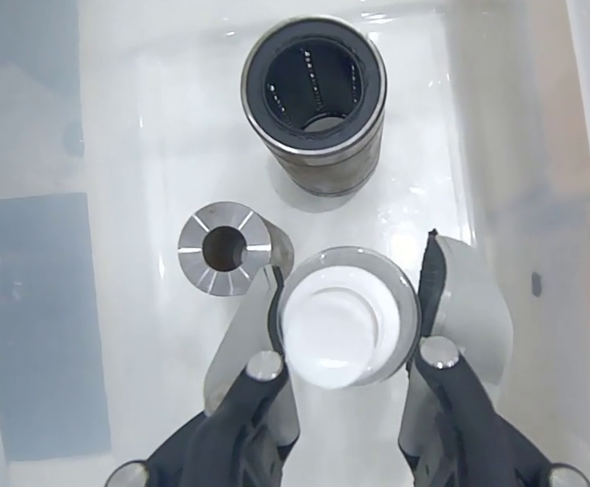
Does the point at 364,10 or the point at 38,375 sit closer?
the point at 38,375

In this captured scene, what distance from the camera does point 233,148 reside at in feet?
0.707

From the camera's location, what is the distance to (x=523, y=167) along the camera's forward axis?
0.442 feet

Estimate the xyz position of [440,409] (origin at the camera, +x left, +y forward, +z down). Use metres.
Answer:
(-0.029, 0.074, 0.034)

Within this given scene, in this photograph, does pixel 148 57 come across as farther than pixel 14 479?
Yes

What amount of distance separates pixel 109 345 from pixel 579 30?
0.244m

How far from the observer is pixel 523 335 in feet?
0.482

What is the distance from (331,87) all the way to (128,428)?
200 millimetres

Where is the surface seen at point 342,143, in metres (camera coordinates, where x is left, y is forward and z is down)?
(-0.015, 0.132, -0.034)

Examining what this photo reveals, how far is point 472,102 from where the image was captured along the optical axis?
183mm

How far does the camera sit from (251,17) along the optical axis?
21.0cm

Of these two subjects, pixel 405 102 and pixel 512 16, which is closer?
pixel 512 16

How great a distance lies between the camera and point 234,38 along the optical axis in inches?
8.66

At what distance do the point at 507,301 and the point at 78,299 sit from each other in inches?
7.68

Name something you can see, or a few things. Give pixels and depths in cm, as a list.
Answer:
- silver slotted sleeve (221,250): 16.6 cm
- black-lined steel bearing (315,110): 19.3 cm

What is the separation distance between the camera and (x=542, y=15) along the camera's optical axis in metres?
0.109

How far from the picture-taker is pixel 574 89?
97mm

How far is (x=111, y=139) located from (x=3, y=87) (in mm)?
82
